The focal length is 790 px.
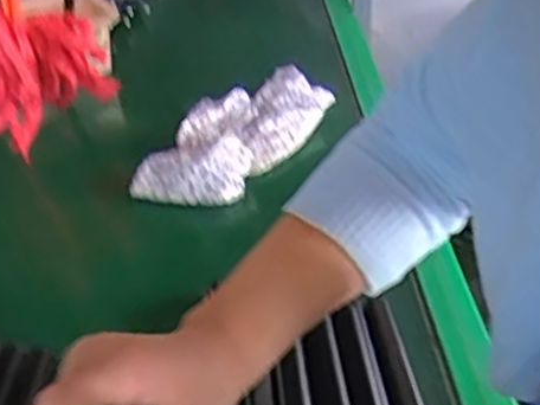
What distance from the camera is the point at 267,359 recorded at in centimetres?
42.3

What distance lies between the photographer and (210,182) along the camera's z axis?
0.85 m

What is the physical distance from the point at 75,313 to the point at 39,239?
118 mm

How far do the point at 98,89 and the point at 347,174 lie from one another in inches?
21.46

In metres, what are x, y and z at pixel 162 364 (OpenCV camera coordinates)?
(-0.050, 0.075, 0.362)

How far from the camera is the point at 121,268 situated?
3.387 ft

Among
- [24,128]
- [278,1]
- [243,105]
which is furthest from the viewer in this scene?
[278,1]

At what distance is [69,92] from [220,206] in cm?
23.6

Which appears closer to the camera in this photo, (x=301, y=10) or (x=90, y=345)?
(x=90, y=345)

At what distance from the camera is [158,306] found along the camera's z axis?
1068 mm

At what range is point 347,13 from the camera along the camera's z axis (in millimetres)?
1369

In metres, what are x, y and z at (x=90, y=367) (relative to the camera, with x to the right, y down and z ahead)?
(-0.080, 0.074, 0.346)

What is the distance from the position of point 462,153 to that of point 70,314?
72.3 centimetres

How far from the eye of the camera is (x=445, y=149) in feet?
1.35

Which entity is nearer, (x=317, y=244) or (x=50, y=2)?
(x=317, y=244)

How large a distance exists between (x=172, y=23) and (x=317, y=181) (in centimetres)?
99.2

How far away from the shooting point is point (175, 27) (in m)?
1.42

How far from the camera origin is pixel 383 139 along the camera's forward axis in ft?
1.54

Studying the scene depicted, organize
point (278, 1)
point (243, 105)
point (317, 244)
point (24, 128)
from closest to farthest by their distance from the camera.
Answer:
point (317, 244) → point (24, 128) → point (243, 105) → point (278, 1)

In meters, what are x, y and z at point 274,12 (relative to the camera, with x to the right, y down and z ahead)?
(0.008, -0.393, 1.648)

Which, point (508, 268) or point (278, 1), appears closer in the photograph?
point (508, 268)

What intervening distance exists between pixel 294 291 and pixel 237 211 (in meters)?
0.46

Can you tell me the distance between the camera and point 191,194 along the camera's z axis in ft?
2.81
